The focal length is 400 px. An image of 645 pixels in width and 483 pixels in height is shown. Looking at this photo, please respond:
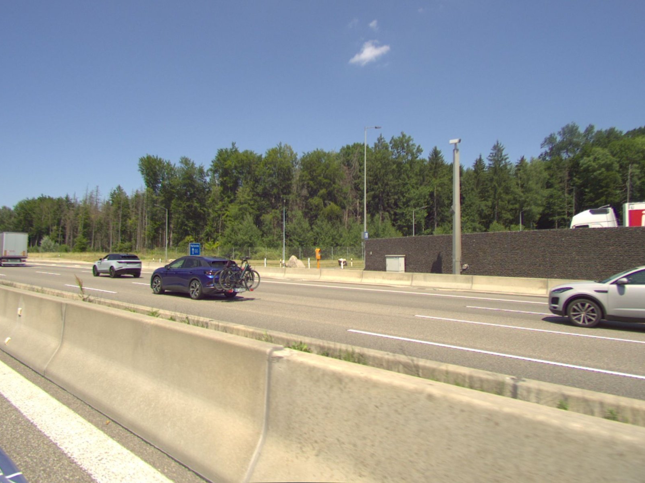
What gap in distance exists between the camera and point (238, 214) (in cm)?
7356

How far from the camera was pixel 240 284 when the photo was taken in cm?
1346

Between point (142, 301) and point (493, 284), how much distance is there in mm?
17058

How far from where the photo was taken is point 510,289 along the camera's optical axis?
2093 cm

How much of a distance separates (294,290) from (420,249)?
17203 millimetres

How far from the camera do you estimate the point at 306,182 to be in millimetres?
78253

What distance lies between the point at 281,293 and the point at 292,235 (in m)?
57.1

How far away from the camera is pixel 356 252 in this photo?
72045mm

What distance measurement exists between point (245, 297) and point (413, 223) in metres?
63.8

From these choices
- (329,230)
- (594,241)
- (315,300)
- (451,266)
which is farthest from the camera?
(329,230)

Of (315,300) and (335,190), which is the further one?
(335,190)

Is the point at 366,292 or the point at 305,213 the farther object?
the point at 305,213

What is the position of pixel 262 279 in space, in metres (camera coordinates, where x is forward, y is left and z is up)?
(12.50, 1.89, -1.16)

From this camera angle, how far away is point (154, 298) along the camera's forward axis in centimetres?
1552

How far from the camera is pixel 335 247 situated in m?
74.6

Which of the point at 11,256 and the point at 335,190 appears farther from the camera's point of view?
the point at 335,190

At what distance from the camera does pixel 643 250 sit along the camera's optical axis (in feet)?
68.7

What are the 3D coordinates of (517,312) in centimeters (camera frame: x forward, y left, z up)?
(1352, -633, -226)

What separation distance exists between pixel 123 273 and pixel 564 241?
2652 centimetres

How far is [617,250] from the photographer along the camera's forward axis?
70.6 ft

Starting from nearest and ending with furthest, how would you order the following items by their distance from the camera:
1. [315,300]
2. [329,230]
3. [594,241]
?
[315,300] → [594,241] → [329,230]

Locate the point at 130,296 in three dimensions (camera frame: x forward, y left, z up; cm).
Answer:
(1602, 786, -219)

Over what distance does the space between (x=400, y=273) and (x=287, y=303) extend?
16.1m
